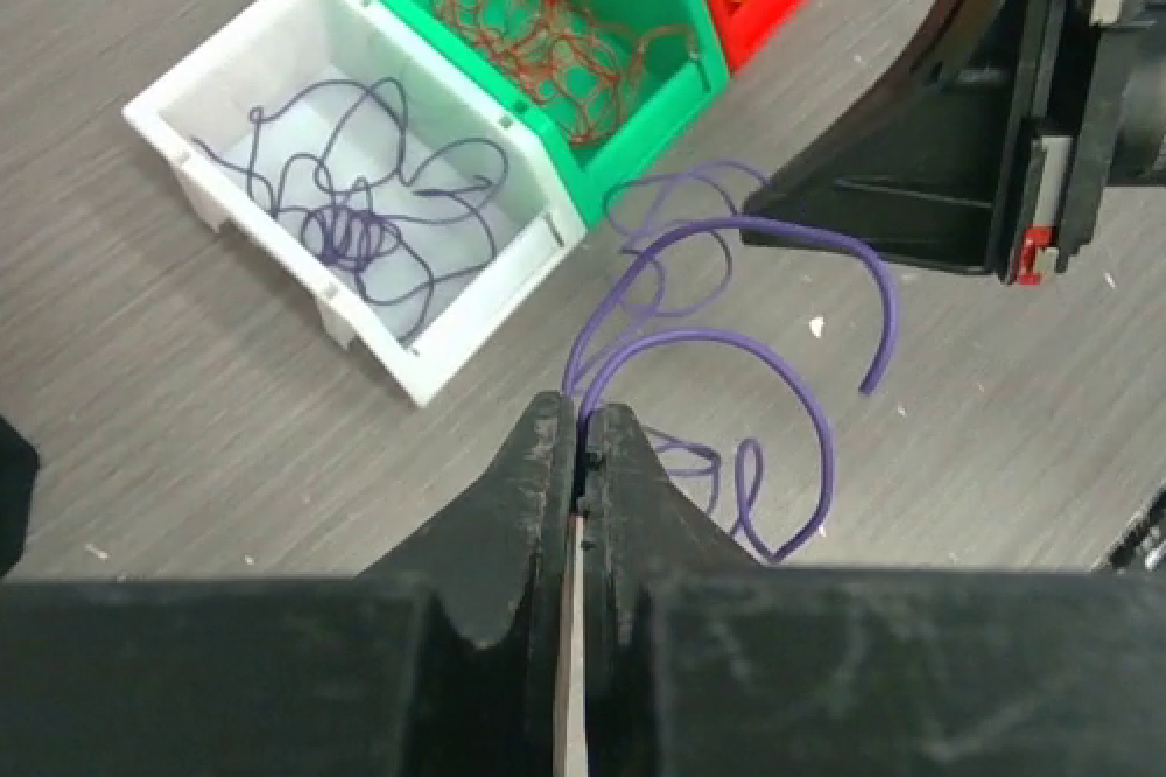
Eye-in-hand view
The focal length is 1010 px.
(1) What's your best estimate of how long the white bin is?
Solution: About 7.3 inches.
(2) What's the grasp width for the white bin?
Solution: About 4.7 inches.
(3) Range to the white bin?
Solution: About 19.9 inches.
